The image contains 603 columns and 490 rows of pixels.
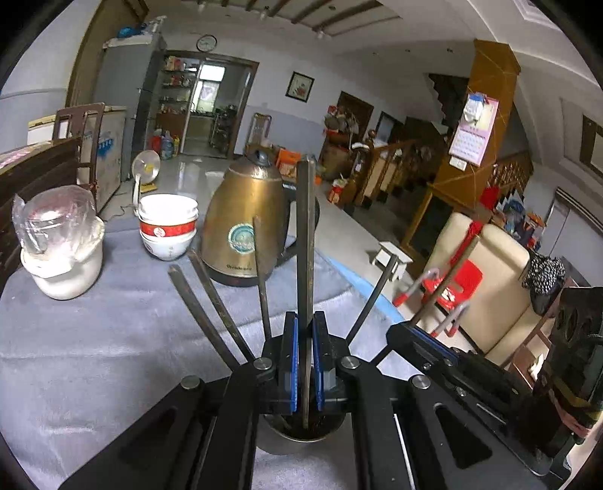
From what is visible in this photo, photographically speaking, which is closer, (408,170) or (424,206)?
(424,206)

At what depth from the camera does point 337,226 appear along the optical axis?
257.7cm

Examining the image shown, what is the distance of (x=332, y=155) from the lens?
454.4cm

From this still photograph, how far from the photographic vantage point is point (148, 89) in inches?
68.68

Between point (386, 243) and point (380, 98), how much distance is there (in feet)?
14.296

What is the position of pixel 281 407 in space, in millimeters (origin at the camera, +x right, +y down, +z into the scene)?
(-6, 48, 64)

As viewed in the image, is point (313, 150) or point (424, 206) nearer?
point (424, 206)

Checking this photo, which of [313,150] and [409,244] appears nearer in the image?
[409,244]

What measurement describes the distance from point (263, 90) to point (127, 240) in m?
4.371

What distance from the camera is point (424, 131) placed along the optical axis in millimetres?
4234

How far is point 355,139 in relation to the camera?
4785mm

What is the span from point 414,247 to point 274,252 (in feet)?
6.854

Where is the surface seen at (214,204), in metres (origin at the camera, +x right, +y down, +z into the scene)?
(-0.145, -0.091, 0.364)

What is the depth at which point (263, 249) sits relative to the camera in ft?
1.287

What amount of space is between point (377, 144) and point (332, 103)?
7.030 ft

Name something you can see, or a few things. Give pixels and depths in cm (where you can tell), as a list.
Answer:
- metal utensil cup (299, 443)
- brass kettle (248, 222)
- grey cloth-covered table (94, 339)
- plastic-wrapped white jar (60, 245)
- dark chopstick (304, 241): 9.7 cm

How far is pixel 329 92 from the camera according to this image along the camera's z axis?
12.704ft

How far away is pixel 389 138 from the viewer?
199.75 inches
